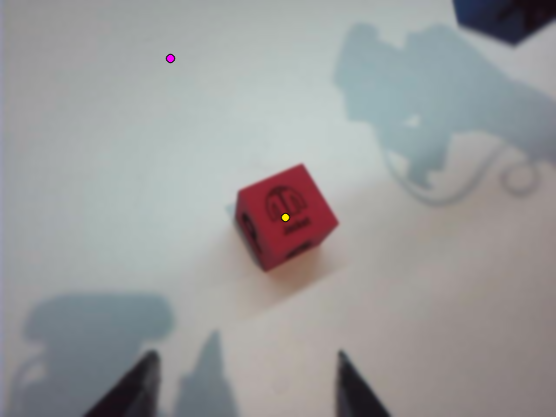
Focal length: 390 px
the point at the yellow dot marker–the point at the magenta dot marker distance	19.6 centimetres.
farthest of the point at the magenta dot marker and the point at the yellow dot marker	The point at the magenta dot marker.
